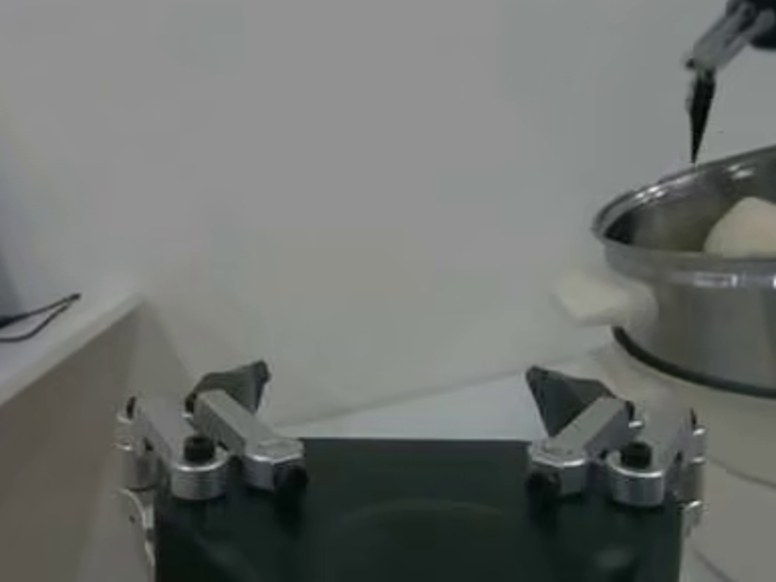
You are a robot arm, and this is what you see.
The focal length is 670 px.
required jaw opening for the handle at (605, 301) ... 5.5 centimetres
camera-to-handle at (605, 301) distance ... 36.0 centimetres
